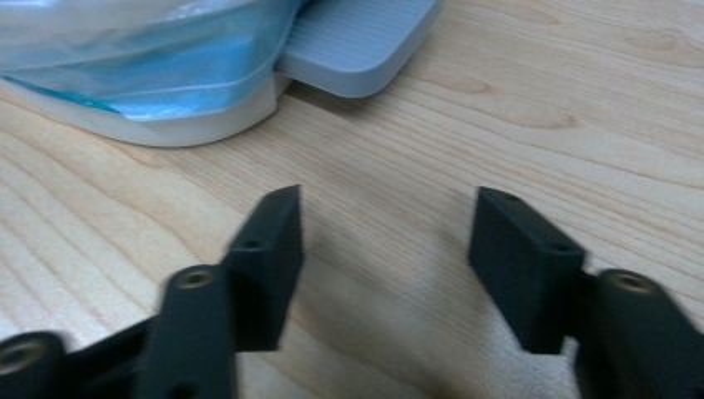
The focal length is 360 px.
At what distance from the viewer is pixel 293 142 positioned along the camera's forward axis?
132mm

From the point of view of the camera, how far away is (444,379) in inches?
3.65

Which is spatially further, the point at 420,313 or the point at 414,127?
the point at 414,127

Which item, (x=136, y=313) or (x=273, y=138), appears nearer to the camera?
(x=136, y=313)

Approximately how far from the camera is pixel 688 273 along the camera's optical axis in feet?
0.349

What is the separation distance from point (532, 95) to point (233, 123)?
0.115 metres

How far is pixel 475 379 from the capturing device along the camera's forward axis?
0.093 metres

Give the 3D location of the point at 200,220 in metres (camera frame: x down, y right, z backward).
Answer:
(0.007, -0.049, -0.117)

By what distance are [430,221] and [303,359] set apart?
0.056 metres

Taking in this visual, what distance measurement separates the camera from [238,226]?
11.5cm

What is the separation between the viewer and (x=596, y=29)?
0.538ft

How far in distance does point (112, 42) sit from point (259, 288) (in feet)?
0.206

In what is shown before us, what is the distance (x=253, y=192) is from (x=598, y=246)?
11.1cm

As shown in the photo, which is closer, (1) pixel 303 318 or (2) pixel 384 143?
(1) pixel 303 318

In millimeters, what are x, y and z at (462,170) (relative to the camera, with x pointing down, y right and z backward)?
(-10, 39, -126)

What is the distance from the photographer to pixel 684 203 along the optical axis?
118 millimetres

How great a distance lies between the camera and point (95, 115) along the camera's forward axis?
4.56 inches

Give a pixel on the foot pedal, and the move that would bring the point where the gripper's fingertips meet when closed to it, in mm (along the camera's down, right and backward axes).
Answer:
[359,42], offset (-55, -6, 1)
